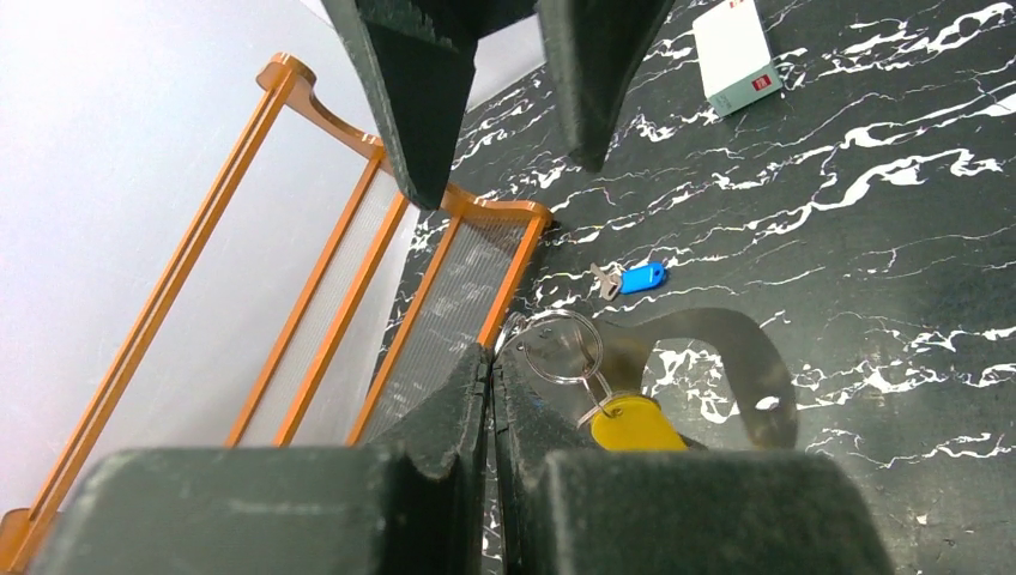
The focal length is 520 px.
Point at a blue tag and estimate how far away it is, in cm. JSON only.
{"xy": [647, 276], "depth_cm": 44.9}
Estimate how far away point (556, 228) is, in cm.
57.8
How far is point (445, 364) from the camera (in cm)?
61.1
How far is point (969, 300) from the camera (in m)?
0.28
